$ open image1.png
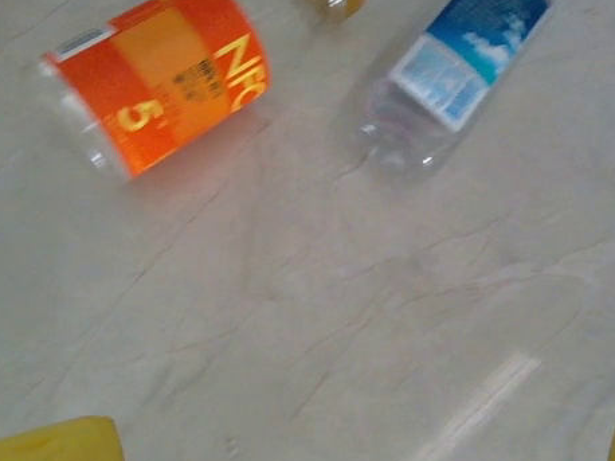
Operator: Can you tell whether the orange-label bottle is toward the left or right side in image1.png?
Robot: left
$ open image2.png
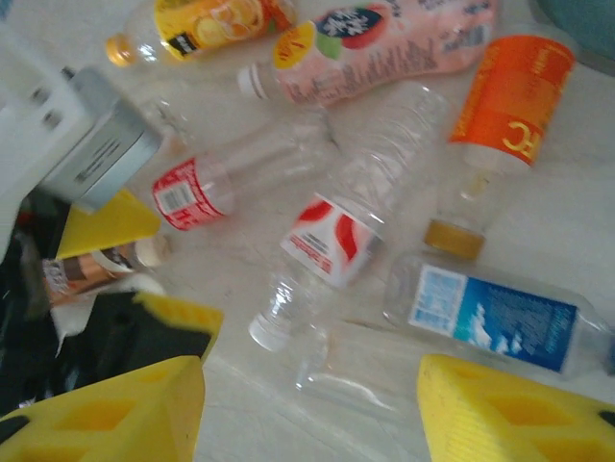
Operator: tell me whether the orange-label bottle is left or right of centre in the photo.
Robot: right
